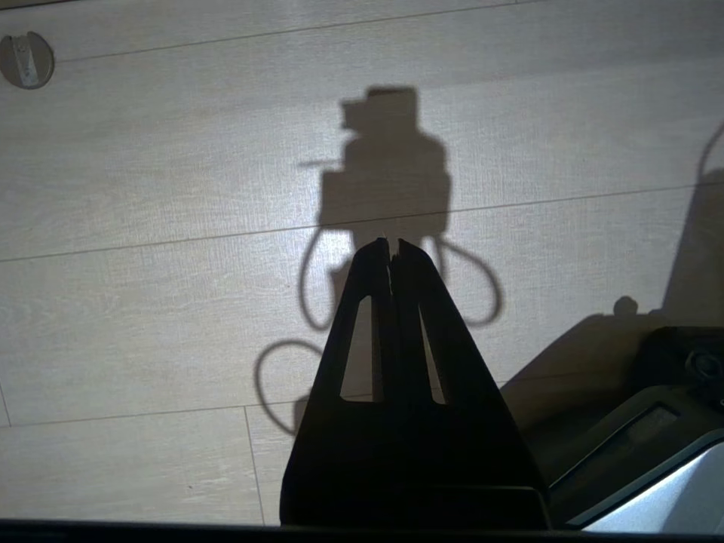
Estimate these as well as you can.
[request] how far is it the surface at (32, 354) to the surface at (526, 49)
(in centimetres) Digits only.
[reply] 63.8
[request] Given 20 cm, is the surface at (526, 49) nearer the camera than that?
[reply] no
[request] The surface at (463, 22) is how far from the camera? (in centimetres) Digits only.
[reply] 49.1
[request] depth of the surface at (560, 272)
(in centimetres) Digits only.
[reply] 53.7
[request] What's the depth to the surface at (67, 487)? (in centimetres) Digits only.
[reply] 59.9
[request] What's the distance from my viewpoint to the surface at (529, 256)? (in centimetres) Digits only.
[reply] 53.4
